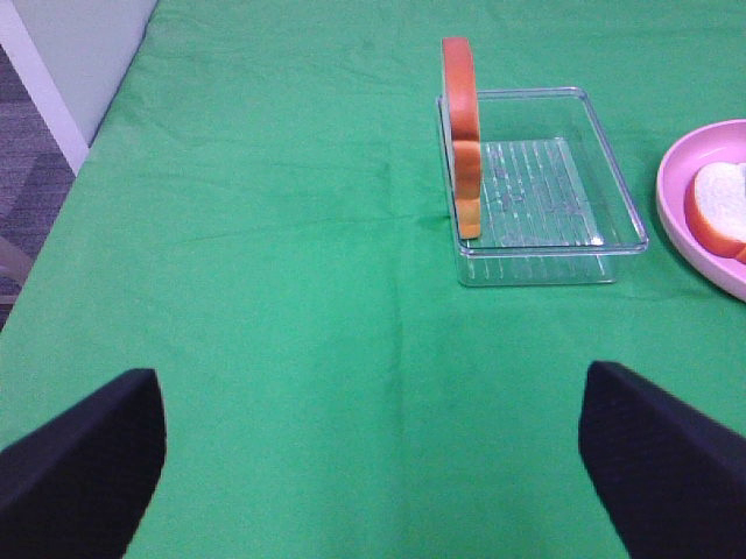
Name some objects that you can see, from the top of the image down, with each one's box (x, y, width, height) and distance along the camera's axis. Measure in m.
- orange sponge strip: [443, 37, 38, 202]; 0.399 m
- pink plate: [656, 119, 90, 181]; 0.512 m
- red and white object: [684, 162, 62, 101]; 0.463 m

